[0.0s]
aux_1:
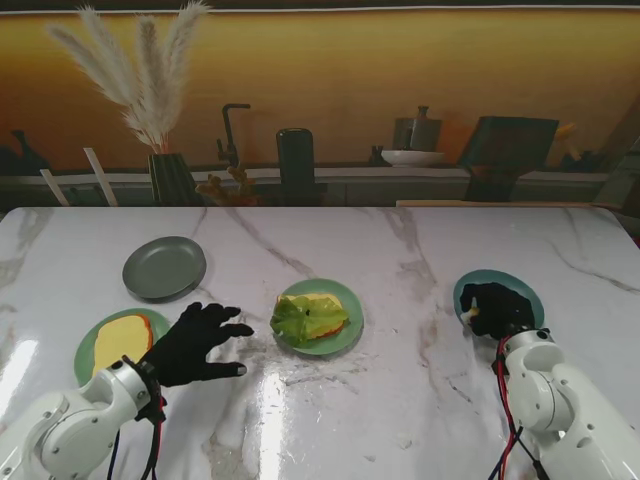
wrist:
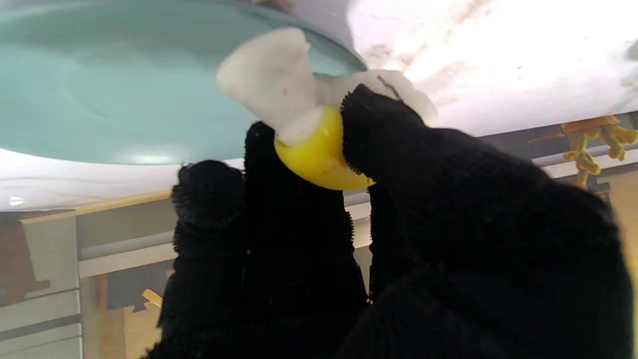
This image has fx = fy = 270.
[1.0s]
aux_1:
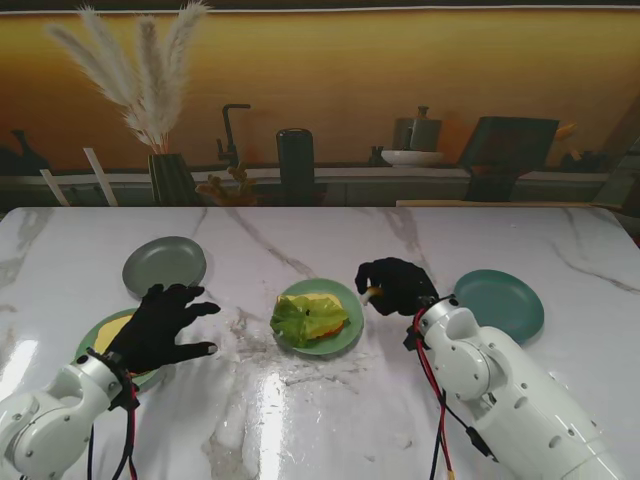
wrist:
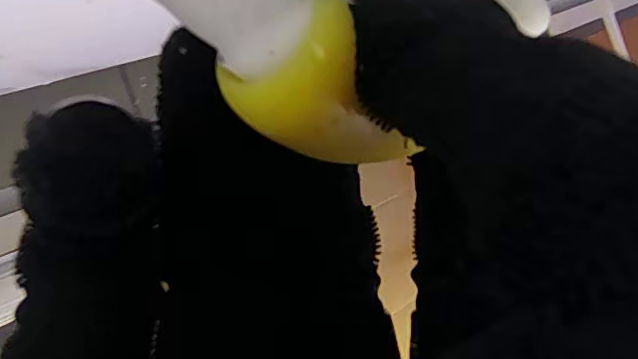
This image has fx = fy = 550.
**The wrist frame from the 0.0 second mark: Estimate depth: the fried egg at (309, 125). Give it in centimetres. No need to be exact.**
8

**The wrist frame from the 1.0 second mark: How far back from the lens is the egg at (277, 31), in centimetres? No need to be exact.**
8

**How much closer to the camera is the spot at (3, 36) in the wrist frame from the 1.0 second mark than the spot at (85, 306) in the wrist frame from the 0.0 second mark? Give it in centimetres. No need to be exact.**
12

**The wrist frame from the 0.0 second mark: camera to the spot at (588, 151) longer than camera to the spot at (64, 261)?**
yes

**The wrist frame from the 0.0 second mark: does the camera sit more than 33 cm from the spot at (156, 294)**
yes

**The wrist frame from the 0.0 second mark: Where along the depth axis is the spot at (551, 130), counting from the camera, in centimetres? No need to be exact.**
51

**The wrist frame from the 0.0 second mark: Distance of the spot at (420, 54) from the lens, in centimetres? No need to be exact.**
15

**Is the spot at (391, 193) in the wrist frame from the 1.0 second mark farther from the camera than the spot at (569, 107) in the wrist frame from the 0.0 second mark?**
yes

